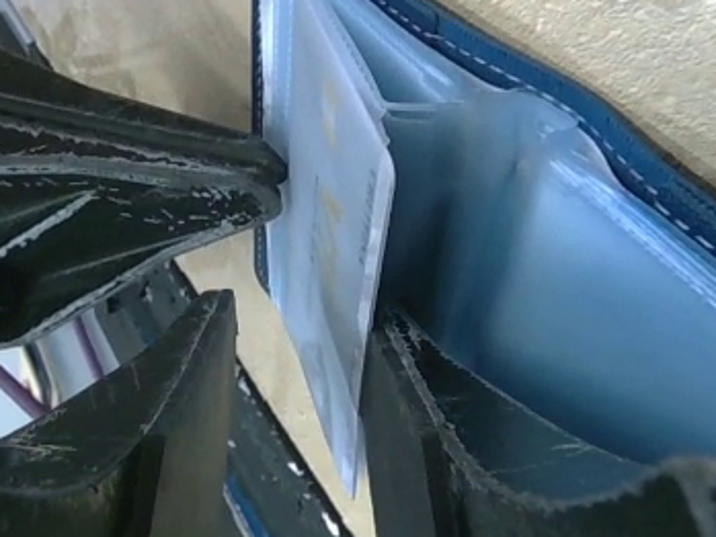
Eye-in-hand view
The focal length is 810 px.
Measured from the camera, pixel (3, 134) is 6 inches away.
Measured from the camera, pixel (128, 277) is 7 inches away.
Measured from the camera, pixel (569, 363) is 5 inches away.
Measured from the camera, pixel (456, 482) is 3 inches away.
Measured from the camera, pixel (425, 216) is 5 inches away.
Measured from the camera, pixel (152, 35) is 9 inches away.
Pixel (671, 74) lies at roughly 4 inches from the camera.
